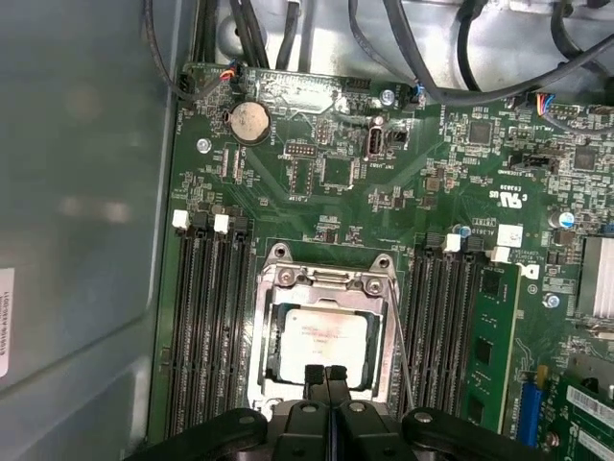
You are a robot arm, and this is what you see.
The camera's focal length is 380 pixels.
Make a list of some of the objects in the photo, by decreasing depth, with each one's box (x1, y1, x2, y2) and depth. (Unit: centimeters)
black cable: [348, 0, 413, 84], 21.5 cm
black cable: [202, 0, 219, 63], 21.5 cm
black cable: [275, 0, 300, 70], 21.3 cm
black cable: [191, 0, 208, 62], 21.3 cm
black cable: [229, 0, 258, 67], 21.1 cm
black cable: [242, 0, 270, 69], 20.9 cm
black cable: [457, 16, 481, 91], 20.4 cm
green expansion card: [149, 68, 614, 443], 20.3 cm
silver heatsink: [578, 237, 614, 319], 19.2 cm
black cable: [551, 0, 610, 81], 18.9 cm
black cable: [542, 112, 614, 135], 18.5 cm
black cable: [144, 0, 200, 102], 18.0 cm
green expansion card: [539, 376, 614, 461], 17.0 cm
black cable: [383, 0, 614, 107], 15.3 cm

